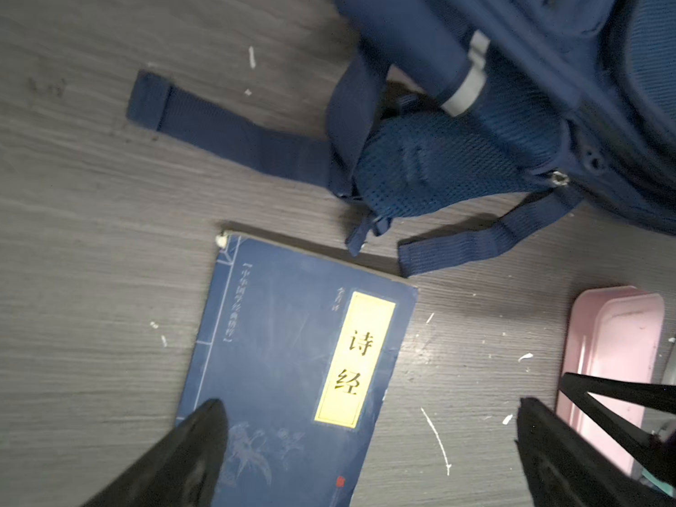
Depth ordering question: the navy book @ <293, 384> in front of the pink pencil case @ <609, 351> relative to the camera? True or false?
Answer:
true
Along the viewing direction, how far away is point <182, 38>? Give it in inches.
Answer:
6.6
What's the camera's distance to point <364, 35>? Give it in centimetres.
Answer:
15.6
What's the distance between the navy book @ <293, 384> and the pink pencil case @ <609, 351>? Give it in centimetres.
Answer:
26.7
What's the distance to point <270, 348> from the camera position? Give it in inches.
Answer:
7.7
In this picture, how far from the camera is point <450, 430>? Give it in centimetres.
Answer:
25.6
